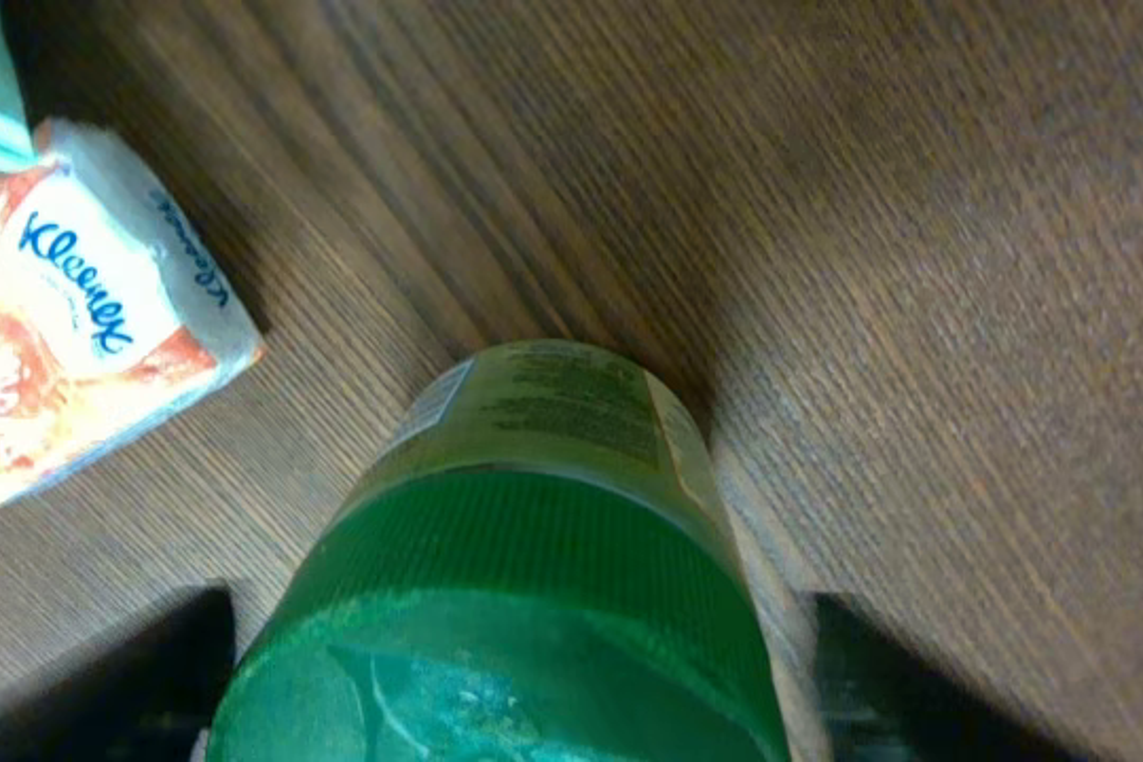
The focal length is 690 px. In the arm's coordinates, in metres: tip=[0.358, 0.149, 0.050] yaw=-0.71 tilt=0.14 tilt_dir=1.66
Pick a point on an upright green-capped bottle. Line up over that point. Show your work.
Upright green-capped bottle: pixel (513, 528)
Spot straight below the gripper: (533, 448)
Error right in the image ~ 0.003 m
Error up in the image ~ 0.025 m (measured in the arm's xy plane; from this camera angle, the point appears below the landing spot)
Image right, in the arm's axes = (cos(yaw), sin(yaw)) = (cos(-0.71), sin(-0.71)) = (0.758, -0.652)
Image up, in the arm's axes = (-sin(yaw), cos(yaw)) = (0.652, 0.758)
Move = error right * image right + error up * image up = 0.003 * (0.758, -0.652) + 0.025 * (0.652, 0.758) = (0.019, 0.017) m
New position = tip + move = (0.358, 0.149) + (0.019, 0.017) = (0.377, 0.166) m
Distance to move = sqrt(0.019**2 + 0.017**2) = 0.025 m
Lined up to begin with (within 0.02 m)? 0.025 >= 0.02, so no
